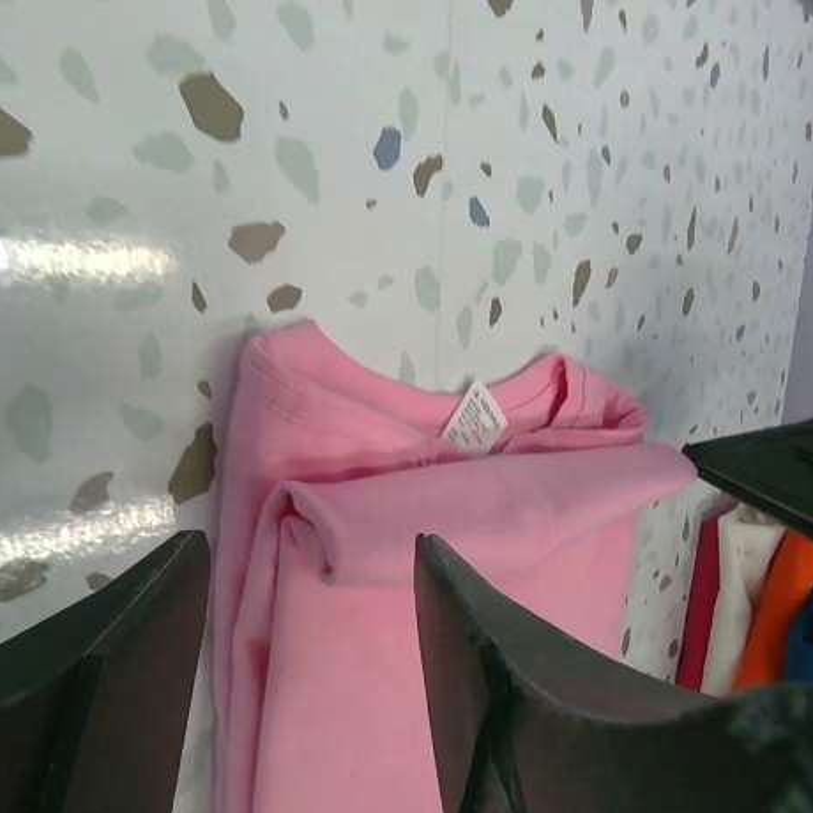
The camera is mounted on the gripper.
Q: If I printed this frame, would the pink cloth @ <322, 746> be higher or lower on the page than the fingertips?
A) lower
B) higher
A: A
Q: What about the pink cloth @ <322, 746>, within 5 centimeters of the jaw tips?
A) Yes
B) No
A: B
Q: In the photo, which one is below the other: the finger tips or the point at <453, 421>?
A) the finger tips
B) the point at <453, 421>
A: A
